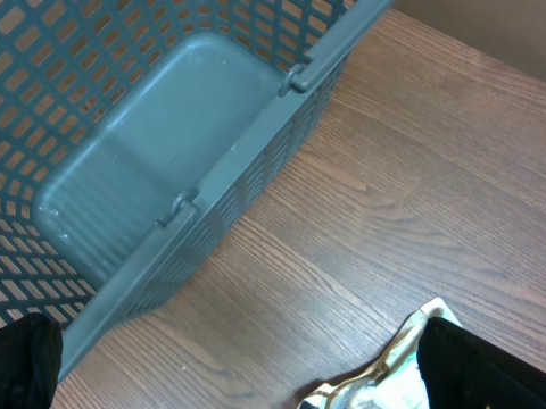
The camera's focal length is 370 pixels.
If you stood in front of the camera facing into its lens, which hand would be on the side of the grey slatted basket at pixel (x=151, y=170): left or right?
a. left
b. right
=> b
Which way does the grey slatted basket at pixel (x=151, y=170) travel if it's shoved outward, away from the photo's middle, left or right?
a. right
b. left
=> b
